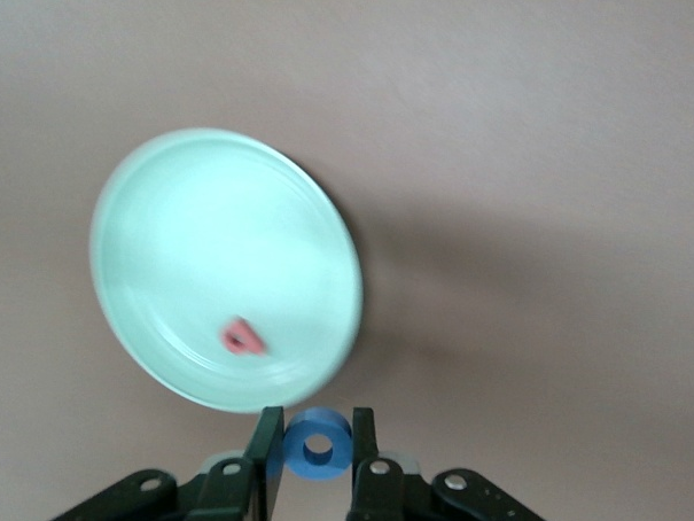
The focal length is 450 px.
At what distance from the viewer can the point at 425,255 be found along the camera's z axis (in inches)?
11.50

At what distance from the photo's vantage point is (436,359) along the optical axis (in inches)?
12.09

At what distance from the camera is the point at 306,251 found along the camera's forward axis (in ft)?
0.991

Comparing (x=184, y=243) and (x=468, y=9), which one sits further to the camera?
(x=184, y=243)

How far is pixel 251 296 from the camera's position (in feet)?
1.053

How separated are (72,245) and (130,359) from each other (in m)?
0.103

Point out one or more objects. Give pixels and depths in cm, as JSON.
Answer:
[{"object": "green plate", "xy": [203, 238], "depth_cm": 31.8}]

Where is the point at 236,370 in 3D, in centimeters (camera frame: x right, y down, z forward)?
(-8.3, 8.2, 33.2)

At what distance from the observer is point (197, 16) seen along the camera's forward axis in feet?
0.943

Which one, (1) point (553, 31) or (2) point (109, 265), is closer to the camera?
(1) point (553, 31)

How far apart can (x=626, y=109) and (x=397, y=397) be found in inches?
9.09

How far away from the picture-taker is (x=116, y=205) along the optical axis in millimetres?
309

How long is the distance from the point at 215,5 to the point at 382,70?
0.384 ft

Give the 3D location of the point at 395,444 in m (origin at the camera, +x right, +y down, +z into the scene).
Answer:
(0.036, 0.137, 0.330)

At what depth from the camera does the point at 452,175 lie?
0.276m

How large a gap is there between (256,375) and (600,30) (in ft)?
1.004

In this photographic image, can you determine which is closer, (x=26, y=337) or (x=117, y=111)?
(x=117, y=111)

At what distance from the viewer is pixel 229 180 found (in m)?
0.303
